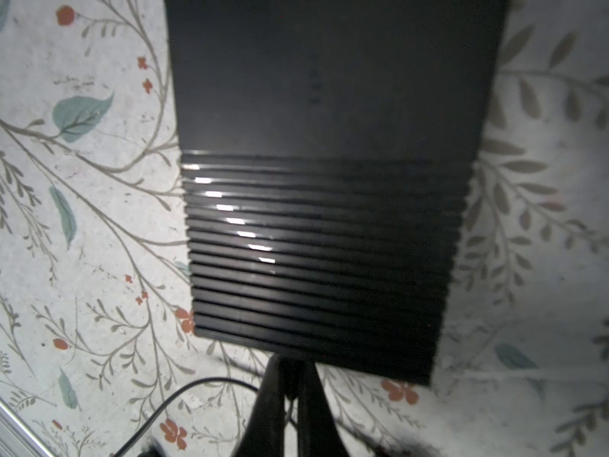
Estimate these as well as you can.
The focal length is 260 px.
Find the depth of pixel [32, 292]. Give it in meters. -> ~0.129m.
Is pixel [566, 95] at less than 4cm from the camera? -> No.
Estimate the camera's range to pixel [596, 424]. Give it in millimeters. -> ~88mm.
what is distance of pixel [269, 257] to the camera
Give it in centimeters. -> ~6.6cm.
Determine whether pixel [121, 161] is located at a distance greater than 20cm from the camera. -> No.
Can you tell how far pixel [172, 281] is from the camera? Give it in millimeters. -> ~107mm.
